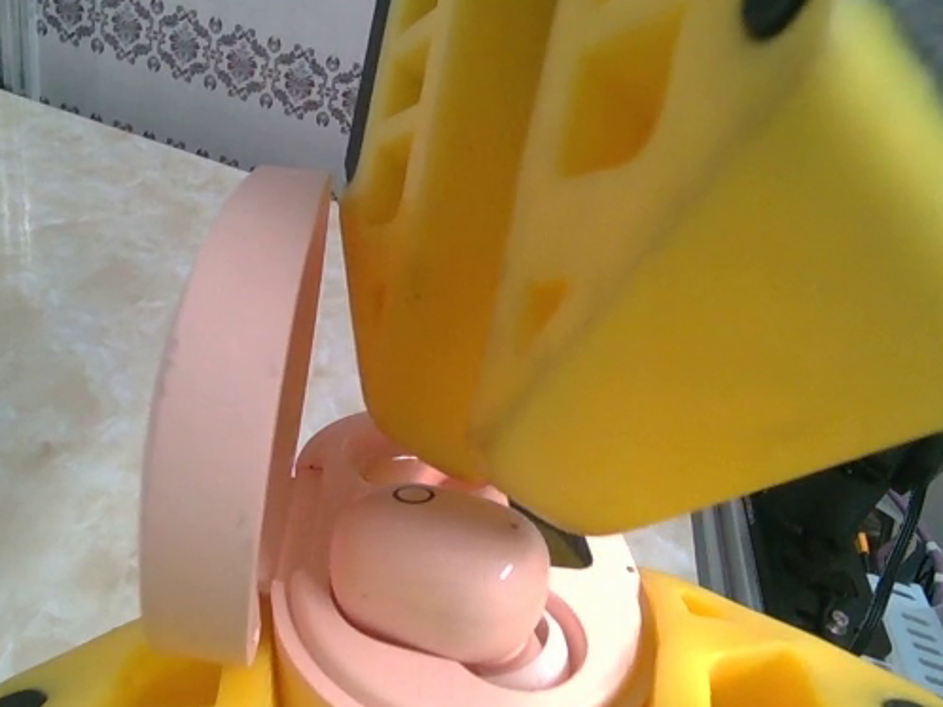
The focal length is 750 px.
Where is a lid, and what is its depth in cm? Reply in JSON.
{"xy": [237, 349], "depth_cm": 6.1}
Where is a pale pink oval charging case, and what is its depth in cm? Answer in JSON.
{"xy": [237, 514], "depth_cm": 6.0}
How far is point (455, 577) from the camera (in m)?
0.069
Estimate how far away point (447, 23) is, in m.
0.074
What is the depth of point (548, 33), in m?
0.079
